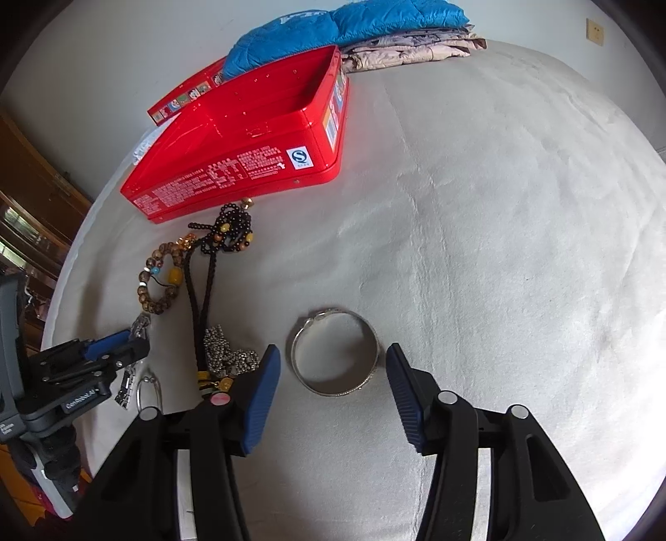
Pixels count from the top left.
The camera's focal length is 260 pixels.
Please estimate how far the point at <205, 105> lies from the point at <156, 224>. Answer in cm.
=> About 22.9 cm apart.
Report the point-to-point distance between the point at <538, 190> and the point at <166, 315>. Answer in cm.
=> About 32.1 cm.
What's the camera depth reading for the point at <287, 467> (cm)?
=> Its depth is about 11.4 cm.
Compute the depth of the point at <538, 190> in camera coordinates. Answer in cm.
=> Maybe 13.9 cm.
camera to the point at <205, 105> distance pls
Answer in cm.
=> Close to 30.9 cm.
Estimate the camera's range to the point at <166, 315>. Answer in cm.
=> 18.6 cm from the camera.
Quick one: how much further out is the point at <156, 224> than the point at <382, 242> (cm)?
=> Close to 10.1 cm.
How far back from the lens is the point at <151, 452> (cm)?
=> I'd estimate 4.7 cm.
